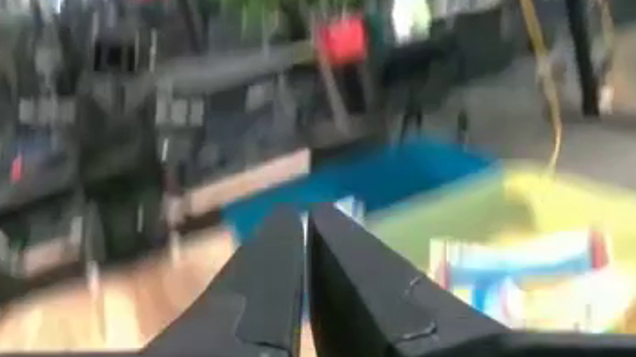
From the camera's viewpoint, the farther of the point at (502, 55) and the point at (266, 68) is the point at (502, 55).
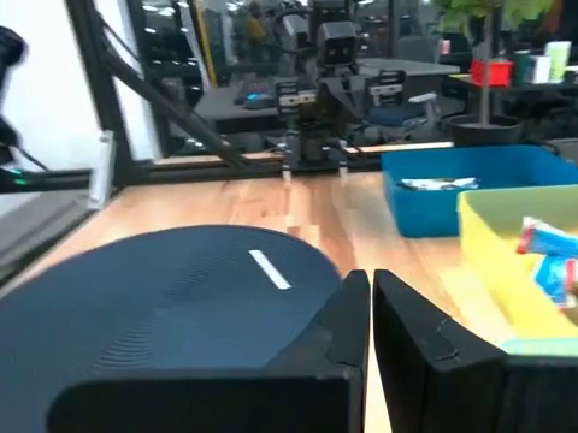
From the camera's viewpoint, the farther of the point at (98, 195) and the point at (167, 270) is the point at (98, 195).
